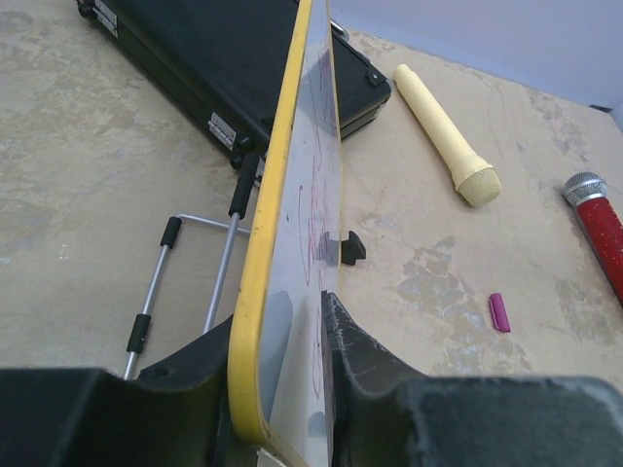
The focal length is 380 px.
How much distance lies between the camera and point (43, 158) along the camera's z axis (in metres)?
0.308

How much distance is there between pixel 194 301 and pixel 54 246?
0.109 meters

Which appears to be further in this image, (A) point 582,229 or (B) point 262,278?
(A) point 582,229

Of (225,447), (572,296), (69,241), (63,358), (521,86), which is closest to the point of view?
(225,447)

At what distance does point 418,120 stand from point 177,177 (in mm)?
340

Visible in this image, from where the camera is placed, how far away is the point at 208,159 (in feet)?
1.204

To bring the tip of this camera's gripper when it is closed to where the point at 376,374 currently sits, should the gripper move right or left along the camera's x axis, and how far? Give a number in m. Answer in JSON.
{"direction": "right", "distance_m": 0.019}

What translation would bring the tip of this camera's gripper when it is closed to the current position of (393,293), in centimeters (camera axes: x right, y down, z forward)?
(8.2, 3.1, 22.0)

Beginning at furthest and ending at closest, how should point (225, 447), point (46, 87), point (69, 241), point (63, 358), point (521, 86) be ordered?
point (521, 86) > point (46, 87) > point (69, 241) > point (63, 358) > point (225, 447)

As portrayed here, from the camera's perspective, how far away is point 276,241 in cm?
10.3

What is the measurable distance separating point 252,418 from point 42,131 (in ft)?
1.146

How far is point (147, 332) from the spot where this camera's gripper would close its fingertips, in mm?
176

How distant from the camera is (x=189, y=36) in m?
0.351

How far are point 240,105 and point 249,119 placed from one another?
16 mm

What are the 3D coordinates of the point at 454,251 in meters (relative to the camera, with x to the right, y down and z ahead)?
(0.153, 0.017, 0.426)

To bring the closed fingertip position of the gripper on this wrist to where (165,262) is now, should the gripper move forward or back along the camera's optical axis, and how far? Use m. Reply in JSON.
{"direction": "forward", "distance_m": 0.155}

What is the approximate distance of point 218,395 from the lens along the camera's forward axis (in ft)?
0.231

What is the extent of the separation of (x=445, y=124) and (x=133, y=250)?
39.4 cm

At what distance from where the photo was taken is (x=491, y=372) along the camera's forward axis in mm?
364

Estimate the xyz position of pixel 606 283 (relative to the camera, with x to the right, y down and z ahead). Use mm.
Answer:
(385, 63, 500)

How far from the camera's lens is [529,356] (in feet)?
1.281

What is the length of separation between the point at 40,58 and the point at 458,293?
0.471 m

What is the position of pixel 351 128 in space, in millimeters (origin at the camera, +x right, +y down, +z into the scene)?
(38, -121, 427)

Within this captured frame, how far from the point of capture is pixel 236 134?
340mm

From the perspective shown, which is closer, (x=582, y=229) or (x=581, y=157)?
(x=582, y=229)

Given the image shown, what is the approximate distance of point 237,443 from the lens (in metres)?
0.084

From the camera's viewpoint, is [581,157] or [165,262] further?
[581,157]
